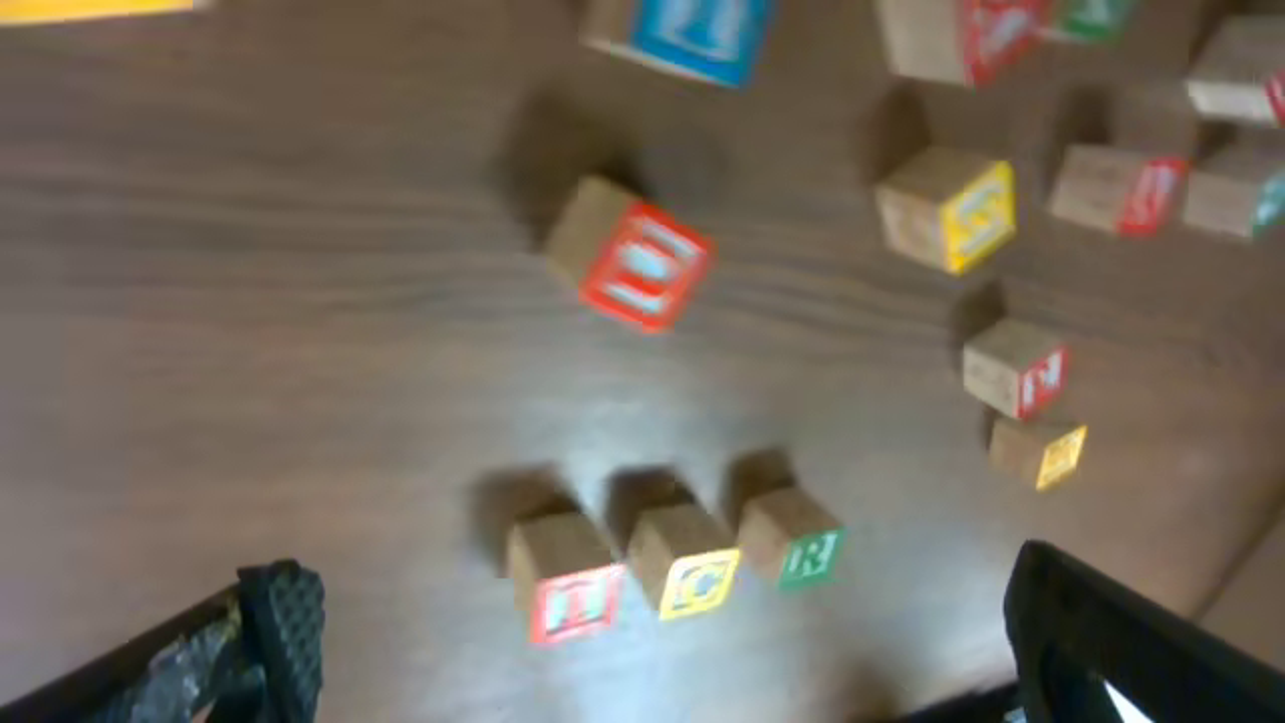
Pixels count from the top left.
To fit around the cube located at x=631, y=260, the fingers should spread 4.2 cm.
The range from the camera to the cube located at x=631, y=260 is 17.1 cm.
